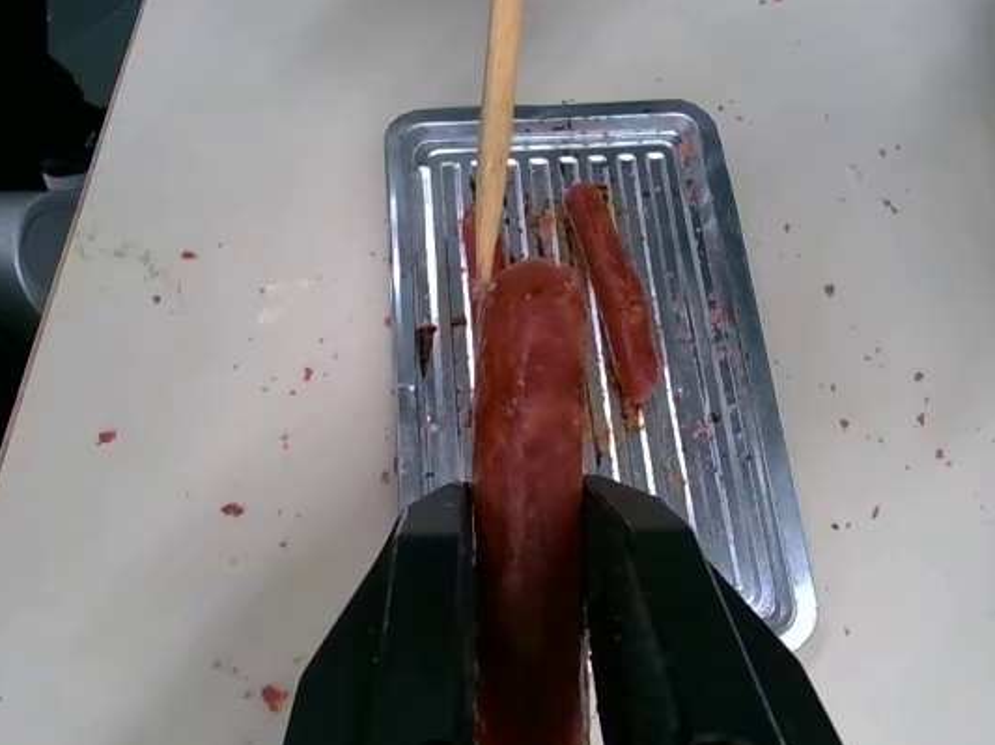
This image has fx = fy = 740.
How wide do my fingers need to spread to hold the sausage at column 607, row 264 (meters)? 0.02
